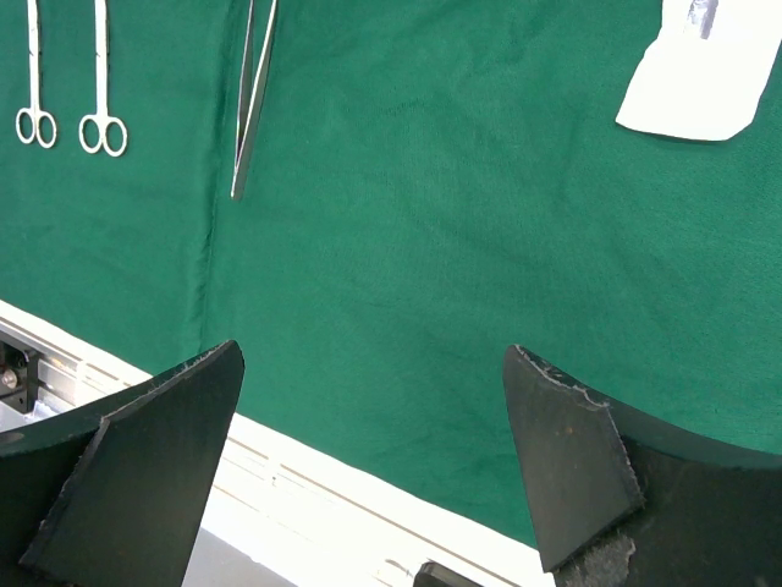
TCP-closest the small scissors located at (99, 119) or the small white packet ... The small white packet
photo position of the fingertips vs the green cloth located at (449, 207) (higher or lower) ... Lower
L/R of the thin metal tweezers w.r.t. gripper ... Left
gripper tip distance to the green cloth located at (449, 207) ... 6 in
